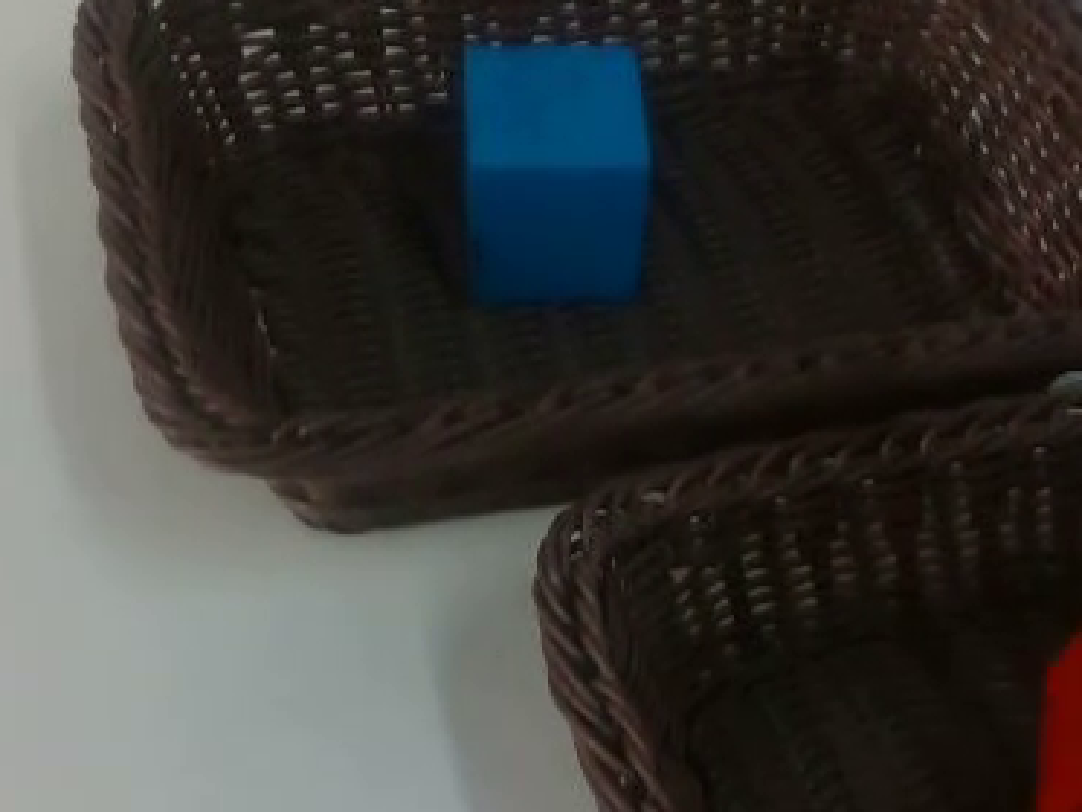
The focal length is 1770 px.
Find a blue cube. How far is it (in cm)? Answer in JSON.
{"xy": [558, 137], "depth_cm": 48.2}
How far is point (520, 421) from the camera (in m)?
0.430
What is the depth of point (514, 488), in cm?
48.1
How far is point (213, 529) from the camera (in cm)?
49.1
